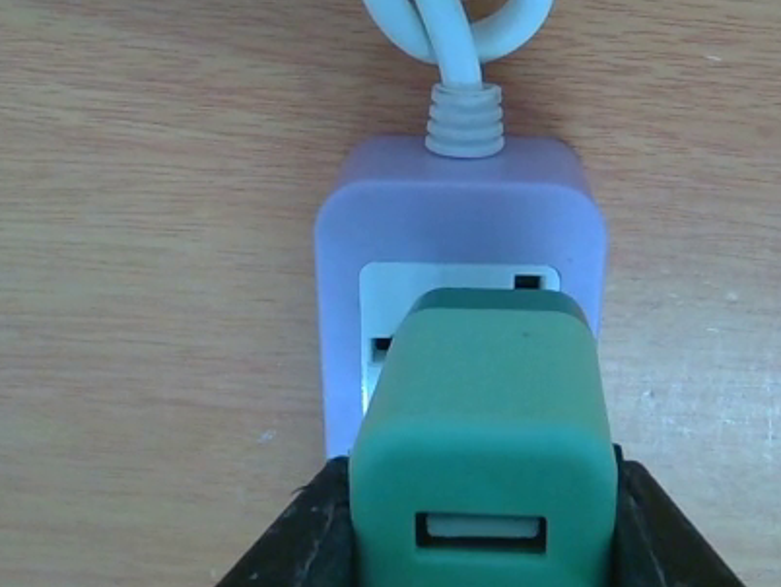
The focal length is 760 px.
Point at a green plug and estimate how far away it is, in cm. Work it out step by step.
Pixel: (482, 455)
Edge pixels: (352, 496), (614, 496)
Size in the image = 614 − 352 = 262 px
Real size ≈ 2.5 cm
Distance = focal length × real size ÷ size in the image = 760 × 2.5 ÷ 262 = 7.3 cm
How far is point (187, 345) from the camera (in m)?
0.166
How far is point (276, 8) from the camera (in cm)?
14.2
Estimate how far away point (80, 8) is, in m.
0.142
